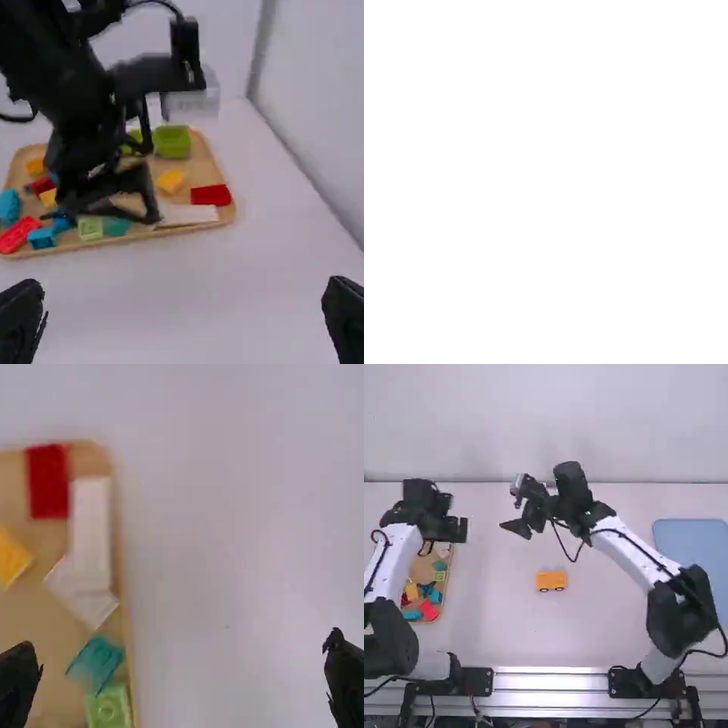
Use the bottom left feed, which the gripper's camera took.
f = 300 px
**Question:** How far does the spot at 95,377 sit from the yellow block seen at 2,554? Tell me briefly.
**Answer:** Approximately 18.5 cm.

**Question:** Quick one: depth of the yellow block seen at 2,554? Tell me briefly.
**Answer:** I'd say 25.2 cm.

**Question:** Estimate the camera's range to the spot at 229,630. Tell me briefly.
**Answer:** The depth is 26.5 cm.

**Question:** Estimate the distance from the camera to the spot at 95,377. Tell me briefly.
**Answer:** Somewhere near 28.1 cm.

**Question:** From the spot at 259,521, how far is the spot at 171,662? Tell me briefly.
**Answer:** My estimate is 14.9 cm.

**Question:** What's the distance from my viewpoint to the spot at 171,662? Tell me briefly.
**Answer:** Somewhere near 26.5 cm.

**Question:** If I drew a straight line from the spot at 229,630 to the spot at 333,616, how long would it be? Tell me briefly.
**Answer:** Somewhere around 9.3 cm.

